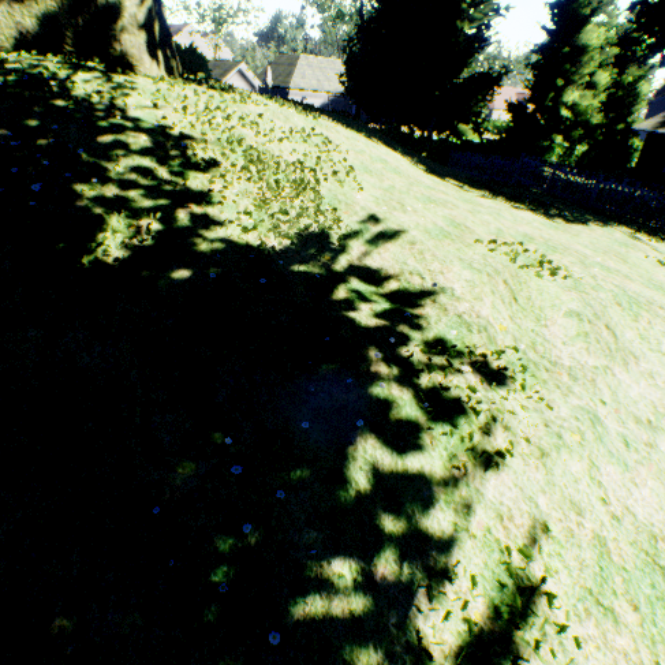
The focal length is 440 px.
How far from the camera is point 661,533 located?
4.47 meters

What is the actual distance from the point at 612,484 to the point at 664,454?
0.96 meters

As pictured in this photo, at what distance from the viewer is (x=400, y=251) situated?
6654 millimetres

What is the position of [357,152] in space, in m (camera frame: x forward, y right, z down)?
(10.23, 0.57, -4.31)

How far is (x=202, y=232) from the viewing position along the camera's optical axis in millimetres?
6050

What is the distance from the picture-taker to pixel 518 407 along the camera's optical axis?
488 cm

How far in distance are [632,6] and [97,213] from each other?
31130 mm

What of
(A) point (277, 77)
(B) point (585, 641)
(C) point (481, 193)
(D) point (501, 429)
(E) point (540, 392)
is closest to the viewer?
(B) point (585, 641)

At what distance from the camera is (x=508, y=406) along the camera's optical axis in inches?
192

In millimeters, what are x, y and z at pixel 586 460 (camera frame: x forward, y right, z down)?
(4643, 2567, 1287)

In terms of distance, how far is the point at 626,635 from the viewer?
12.5 ft

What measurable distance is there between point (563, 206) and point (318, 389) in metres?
11.8

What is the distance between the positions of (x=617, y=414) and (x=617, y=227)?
28.1 feet

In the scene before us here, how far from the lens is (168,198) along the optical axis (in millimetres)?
6368

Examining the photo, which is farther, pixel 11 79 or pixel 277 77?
pixel 277 77

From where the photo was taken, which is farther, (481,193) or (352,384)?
(481,193)

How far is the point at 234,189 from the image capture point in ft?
22.9

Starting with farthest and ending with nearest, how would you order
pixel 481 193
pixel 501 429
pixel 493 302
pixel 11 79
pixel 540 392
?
pixel 481 193 > pixel 11 79 > pixel 493 302 > pixel 540 392 > pixel 501 429

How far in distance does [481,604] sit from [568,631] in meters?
0.75

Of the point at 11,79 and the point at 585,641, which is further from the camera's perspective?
the point at 11,79

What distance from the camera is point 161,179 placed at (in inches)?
261

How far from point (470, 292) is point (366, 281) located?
1.41 metres

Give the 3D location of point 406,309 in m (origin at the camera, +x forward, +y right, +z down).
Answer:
(5.77, 0.96, -0.32)
